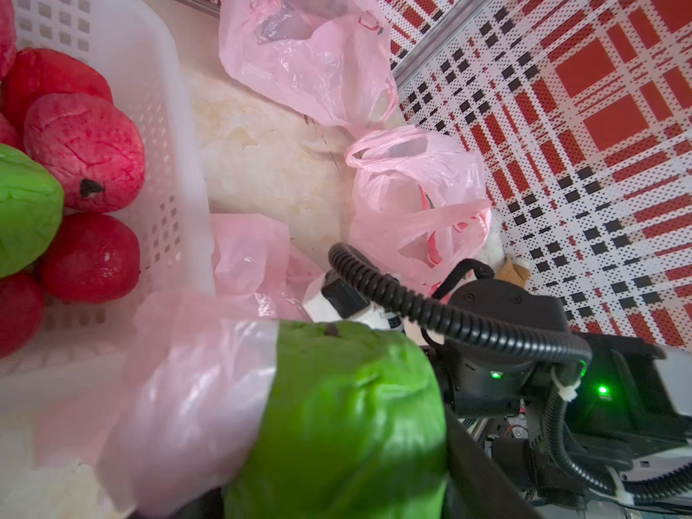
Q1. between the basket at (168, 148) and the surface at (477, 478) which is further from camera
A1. The basket at (168, 148).

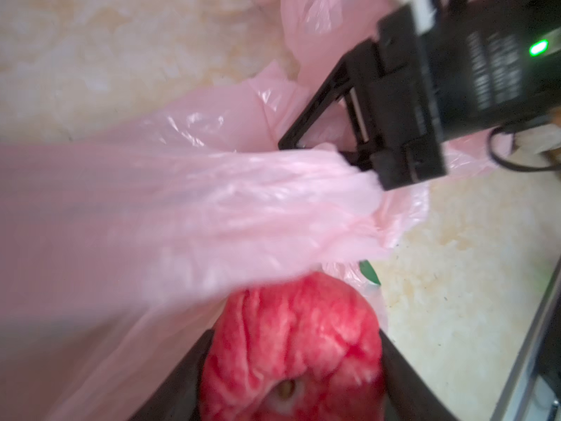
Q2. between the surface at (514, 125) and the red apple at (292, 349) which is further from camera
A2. The surface at (514, 125).

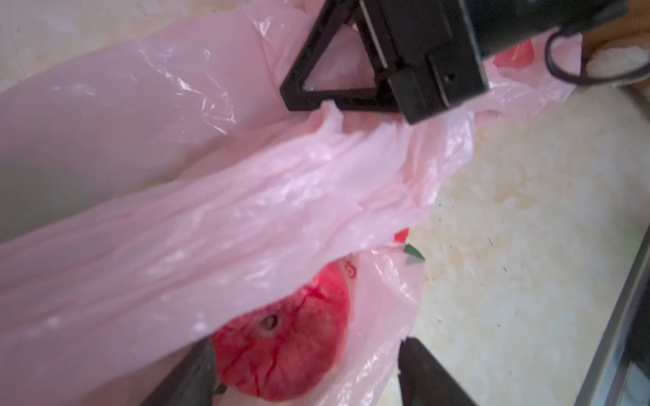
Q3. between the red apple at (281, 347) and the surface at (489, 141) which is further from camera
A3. The surface at (489, 141).

